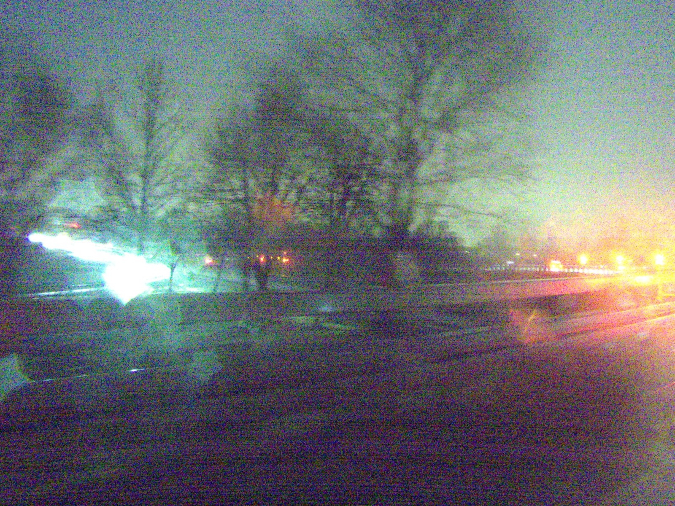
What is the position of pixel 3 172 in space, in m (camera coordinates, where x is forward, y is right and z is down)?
(12.51, -10.45, -2.43)

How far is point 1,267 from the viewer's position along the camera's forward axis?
12909mm

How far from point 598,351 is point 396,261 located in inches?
282

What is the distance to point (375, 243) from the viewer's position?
12.6 metres

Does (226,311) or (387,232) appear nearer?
(387,232)

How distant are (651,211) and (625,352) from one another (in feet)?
6.15

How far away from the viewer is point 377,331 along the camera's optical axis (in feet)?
38.6

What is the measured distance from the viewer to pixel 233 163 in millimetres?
12682

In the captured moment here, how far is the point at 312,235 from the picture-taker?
1097 inches

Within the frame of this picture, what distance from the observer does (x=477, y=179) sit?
15464mm

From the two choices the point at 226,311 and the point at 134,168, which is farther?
the point at 226,311

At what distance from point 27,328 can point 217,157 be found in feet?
51.3

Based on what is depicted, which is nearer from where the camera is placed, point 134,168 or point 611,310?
point 611,310

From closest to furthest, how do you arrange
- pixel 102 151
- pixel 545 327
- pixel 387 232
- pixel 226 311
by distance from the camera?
pixel 545 327 → pixel 387 232 → pixel 102 151 → pixel 226 311

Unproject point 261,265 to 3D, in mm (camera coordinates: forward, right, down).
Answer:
(27357, -5038, 799)

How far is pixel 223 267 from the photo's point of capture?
1573 inches

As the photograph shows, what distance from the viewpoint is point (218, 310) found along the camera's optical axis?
102 feet

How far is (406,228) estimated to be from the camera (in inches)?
510

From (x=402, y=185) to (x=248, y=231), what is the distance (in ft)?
34.1

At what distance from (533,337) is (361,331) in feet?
25.0

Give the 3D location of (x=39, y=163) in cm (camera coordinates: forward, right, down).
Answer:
(1351, -1001, -288)

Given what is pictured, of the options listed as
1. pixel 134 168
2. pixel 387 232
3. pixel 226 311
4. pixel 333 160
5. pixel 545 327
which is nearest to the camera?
pixel 545 327

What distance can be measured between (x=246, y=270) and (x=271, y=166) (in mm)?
9928
